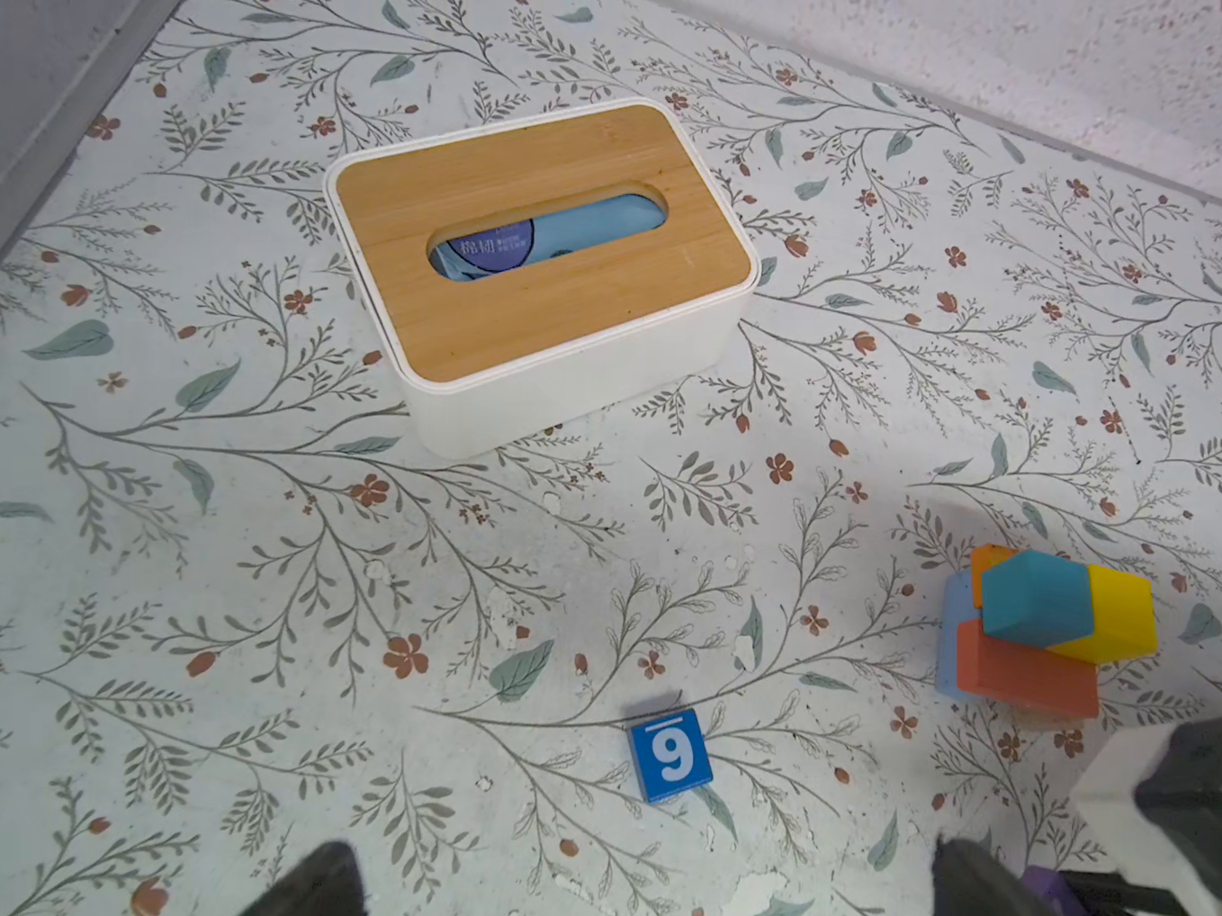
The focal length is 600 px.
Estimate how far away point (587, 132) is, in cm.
30.5
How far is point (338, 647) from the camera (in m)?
0.26
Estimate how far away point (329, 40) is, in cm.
37.0
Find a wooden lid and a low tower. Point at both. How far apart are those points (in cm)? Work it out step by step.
Wooden lid: pixel (540, 268), depth: about 27.3 cm
Low tower: pixel (1048, 633), depth: about 25.5 cm
Difference in the image plane: about 26.6 cm
Depth difference = 27.3 - 25.5 = 1.8 cm
Straight-line distance = sqrt(difference in the image plane^2 + depth difference^2) = sqrt(26.6^2 + 1.8^2) = 26.7 cm
